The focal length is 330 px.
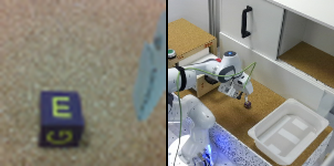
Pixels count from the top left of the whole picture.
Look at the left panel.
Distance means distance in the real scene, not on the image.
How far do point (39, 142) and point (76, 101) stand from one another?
4.7 centimetres

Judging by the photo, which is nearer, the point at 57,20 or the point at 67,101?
the point at 67,101

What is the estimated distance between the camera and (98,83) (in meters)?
0.351

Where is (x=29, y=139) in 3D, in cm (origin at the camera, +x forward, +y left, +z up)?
(28.6, 4.7, -5.0)

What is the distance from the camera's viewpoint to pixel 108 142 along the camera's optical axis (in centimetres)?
30.0

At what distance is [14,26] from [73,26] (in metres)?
0.073

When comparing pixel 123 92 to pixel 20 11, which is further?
pixel 20 11

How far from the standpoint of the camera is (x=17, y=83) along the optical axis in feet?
1.082

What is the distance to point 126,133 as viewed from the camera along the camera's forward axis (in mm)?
311

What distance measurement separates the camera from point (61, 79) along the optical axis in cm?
34.4

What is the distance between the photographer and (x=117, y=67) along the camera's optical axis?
14.70 inches

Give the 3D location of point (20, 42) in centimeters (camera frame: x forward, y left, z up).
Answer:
(37.3, 7.1, 4.6)

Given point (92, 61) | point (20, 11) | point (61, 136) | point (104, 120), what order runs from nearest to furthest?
point (61, 136)
point (104, 120)
point (92, 61)
point (20, 11)

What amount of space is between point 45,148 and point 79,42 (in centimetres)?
15.5

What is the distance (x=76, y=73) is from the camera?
355 millimetres

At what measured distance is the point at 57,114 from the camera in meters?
0.266

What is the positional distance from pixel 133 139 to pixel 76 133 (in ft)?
0.213
